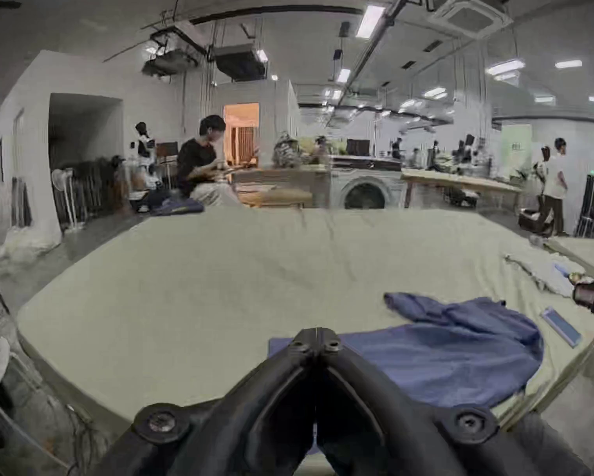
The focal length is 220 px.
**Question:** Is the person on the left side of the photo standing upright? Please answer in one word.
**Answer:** No

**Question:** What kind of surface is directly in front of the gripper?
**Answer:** It is a broad, flat surface covered with pale green fabric.

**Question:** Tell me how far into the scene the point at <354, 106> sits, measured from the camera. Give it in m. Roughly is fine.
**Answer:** About 7.2 m from the camera.

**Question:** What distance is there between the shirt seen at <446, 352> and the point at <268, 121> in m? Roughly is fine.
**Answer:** Roughly 6.7 m.

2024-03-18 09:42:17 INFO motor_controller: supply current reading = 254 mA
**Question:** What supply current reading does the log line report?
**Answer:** The log line reports a supply current reading of 254 mA.

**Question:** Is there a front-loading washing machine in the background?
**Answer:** Yes, there is.

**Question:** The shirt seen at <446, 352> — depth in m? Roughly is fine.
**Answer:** Its depth is about 0.3 m.

